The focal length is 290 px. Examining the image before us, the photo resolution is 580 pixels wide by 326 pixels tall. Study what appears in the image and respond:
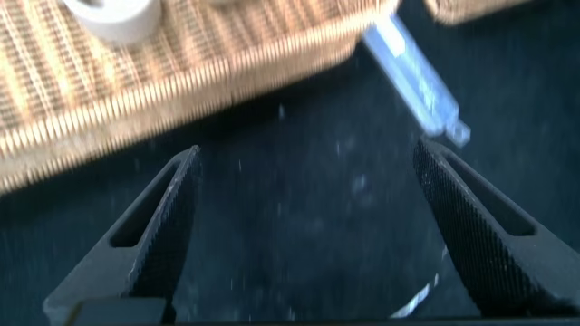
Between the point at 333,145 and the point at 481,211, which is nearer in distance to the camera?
the point at 481,211

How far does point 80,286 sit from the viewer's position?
2.55 inches

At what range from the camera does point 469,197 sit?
87 millimetres

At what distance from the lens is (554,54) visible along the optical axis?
1.087ft

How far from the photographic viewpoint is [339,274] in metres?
0.235

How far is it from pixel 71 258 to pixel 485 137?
1.205 feet

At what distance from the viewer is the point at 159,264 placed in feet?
0.262

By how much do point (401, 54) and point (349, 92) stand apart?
0.064 m

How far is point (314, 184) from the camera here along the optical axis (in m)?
0.239

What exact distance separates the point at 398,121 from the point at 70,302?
0.865ft

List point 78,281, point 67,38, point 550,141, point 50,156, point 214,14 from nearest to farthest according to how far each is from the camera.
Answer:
point 78,281 → point 50,156 → point 67,38 → point 214,14 → point 550,141

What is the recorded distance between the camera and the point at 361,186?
0.820 ft

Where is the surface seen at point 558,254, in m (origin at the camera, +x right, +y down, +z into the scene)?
(0.067, 0.022, 0.071)

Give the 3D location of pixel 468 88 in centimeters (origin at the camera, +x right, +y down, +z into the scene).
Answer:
(18.6, -7.4, 29.4)

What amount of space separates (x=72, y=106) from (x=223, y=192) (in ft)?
0.379

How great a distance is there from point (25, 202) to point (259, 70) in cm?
17.5

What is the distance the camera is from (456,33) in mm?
299

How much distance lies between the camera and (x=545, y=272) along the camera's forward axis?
0.218 ft

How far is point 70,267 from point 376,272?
8.84 inches

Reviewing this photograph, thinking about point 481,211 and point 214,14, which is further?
point 214,14

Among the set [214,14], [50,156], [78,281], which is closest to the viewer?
[78,281]

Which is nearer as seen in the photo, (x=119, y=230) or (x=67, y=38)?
(x=119, y=230)

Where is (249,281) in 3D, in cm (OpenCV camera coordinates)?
(-2.6, 8.9, 21.7)
